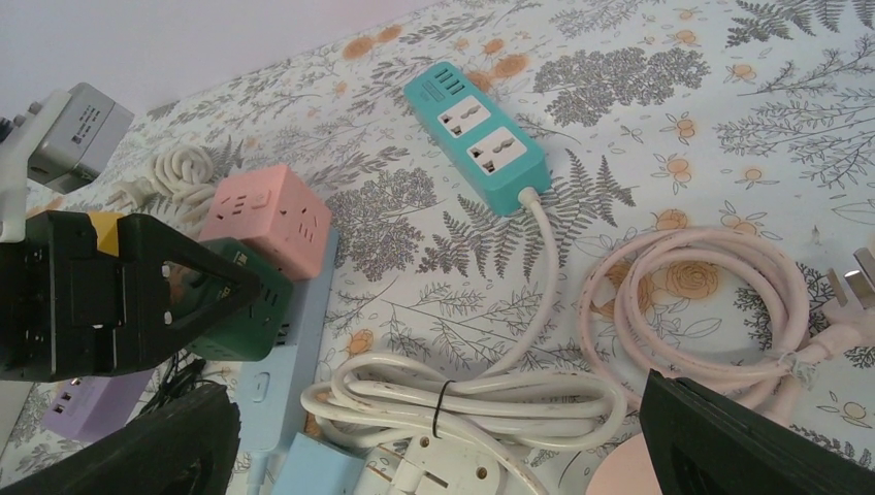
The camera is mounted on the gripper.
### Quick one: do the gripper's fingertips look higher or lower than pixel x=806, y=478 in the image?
higher

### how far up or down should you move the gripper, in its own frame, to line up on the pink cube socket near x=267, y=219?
29 mm down

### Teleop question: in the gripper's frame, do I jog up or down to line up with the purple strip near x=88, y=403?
down

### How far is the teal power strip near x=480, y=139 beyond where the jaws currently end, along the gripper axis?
259 mm

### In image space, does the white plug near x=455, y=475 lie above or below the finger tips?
below

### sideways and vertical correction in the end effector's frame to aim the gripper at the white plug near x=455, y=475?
4 mm right / 134 mm down

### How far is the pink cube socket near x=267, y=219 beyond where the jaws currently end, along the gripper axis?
184 mm

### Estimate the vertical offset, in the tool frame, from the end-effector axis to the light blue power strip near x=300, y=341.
112 mm down

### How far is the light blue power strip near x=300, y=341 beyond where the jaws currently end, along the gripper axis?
169 mm

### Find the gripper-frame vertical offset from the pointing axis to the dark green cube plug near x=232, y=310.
58 mm down

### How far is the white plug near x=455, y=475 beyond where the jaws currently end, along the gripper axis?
87 mm

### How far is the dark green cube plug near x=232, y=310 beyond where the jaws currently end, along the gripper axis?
124 mm

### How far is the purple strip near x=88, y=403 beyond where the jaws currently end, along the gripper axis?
169 mm

